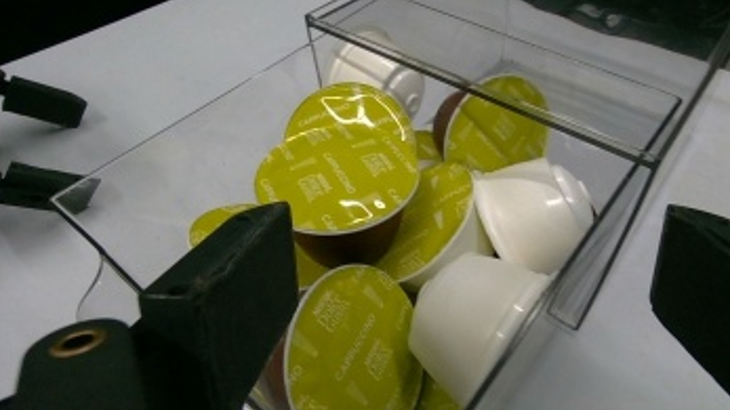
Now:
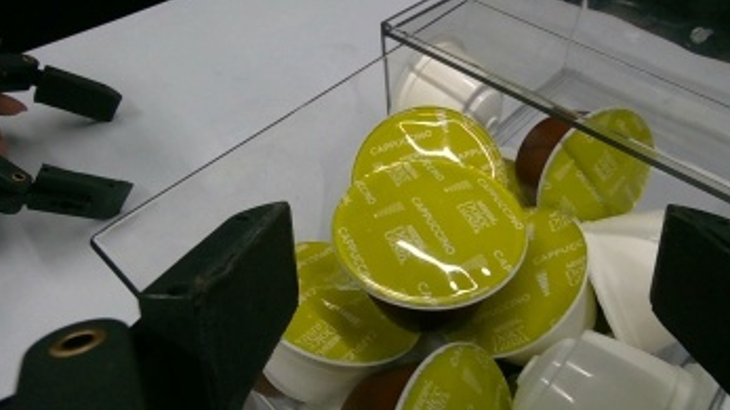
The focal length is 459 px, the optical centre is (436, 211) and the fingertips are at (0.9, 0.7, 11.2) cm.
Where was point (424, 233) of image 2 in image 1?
[331, 178]
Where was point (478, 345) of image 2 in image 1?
[382, 270]
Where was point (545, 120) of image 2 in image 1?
[455, 93]
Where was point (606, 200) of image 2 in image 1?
[510, 158]
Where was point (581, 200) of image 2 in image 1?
[485, 158]
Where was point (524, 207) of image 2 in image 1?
[426, 159]
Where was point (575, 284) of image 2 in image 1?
[462, 216]
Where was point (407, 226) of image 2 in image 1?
[317, 174]
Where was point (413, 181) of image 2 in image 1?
[326, 141]
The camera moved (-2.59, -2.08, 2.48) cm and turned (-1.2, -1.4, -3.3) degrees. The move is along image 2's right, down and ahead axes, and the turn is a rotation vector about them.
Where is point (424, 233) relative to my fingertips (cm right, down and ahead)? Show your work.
In image 1: (331, 178)
Lens distortion: small
Without the rotation = (331, 178) rotated by (1.2, 1.4, 3.3) degrees = (345, 163)
Disparity in x = 345 - 424 = -79 px
Pixels from centre = 345 - 436 = -91 px
Depth = (focal length * move right - pixels from centre * move ahead) / disparity = (459 * (-2.59) - (-91) * 2.48) / (-79) = (-1188.81 - (-225.68)) / (-79) = -963.13 / (-79) = 12.2 cm
Right of the camera = (x - centre x) * depth / focal length = (424 - 436) * 12.2 / 459 = -0.3 cm
Down from the camera = (y - centre y) * depth / focal length = (233 - 211) * 12.2 / 459 = 0.6 cm
Offset = (right, down, depth) - fingertips = (-0.3, 0.6, 12.2) - (0.9, 0.7, 11.2) = (-1.2, -0.1, 1.0) cm
Between the fingers? maybe
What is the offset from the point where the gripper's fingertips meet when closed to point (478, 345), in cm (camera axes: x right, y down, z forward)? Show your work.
In image 1: (382, 270)
Lens distortion: small
Without the rotation = (382, 270) rotated by (1.2, 1.4, 3.3) degrees = (390, 257)
Disparity in x = 390 - 478 = -88 px
Pixels from centre = 390 - 436 = -46 px
Depth = (focal length * move right - pixels from centre * move ahead) / disparity = (459 * (-2.59) - (-46) * 2.48) / (-88) = (-1188.81 - (-114.08)) / (-88) = -1074.73 / (-88) = 12.2 cm
Right of the camera = (x - centre x) * depth / focal length = (478 - 436) * 12.2 / 459 = 1.1 cm
Down from the camera = (y - centre y) * depth / focal length = (345 - 211) * 12.2 / 459 = 3.6 cm
Offset = (right, down, depth) - fingertips = (1.1, 3.6, 12.2) - (0.9, 0.7, 11.2) = (0.2, 2.9, 1.0) cm
Between the fingers? no
